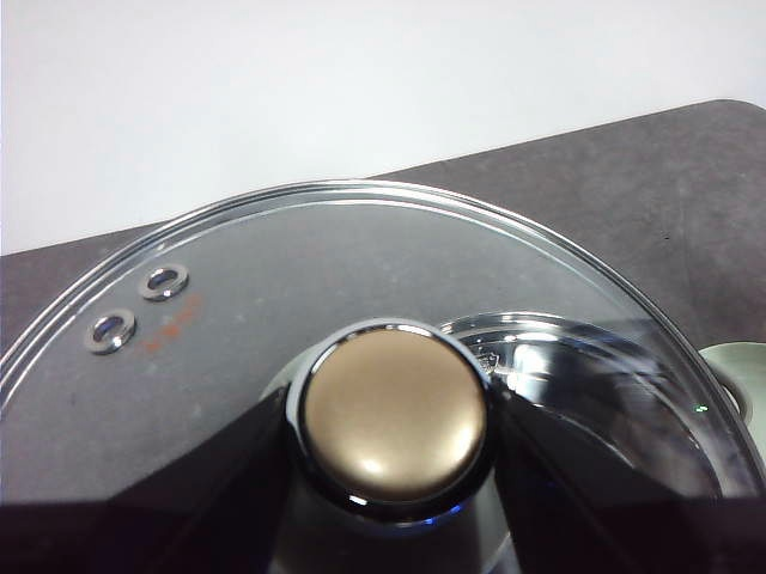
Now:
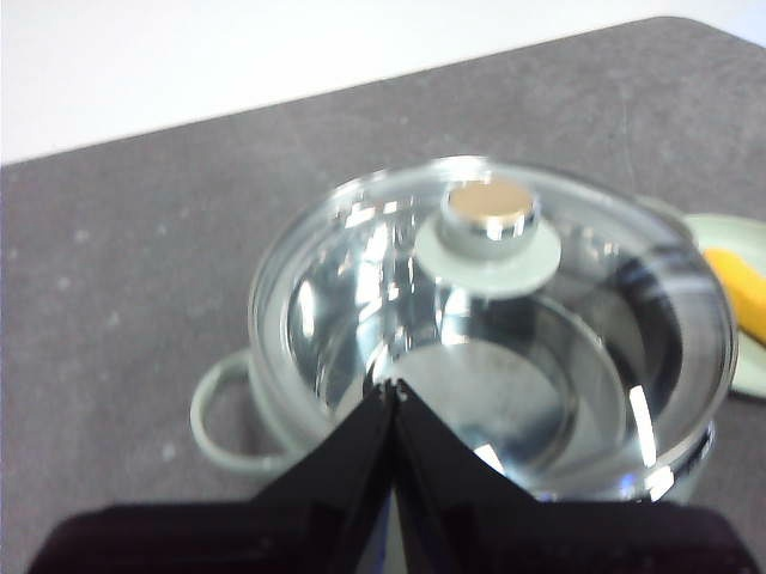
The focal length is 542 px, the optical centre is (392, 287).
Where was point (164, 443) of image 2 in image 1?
hidden
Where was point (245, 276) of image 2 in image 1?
hidden
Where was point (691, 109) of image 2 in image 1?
[749, 210]
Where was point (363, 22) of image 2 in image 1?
[429, 113]
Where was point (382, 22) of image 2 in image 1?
[446, 112]
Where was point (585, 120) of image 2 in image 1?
[642, 217]
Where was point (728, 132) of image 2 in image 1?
out of view
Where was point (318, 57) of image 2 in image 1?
[385, 145]
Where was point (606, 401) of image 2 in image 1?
hidden
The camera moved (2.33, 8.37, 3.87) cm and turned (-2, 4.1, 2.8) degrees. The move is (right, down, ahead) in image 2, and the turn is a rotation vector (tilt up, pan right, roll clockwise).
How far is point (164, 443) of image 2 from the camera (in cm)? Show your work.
Same point in image 1: hidden, so can't triangulate
Estimated depth ~ 39.0 cm
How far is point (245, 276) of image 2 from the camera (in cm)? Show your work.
Same point in image 1: hidden, so can't triangulate
Estimated depth ~ 51.4 cm
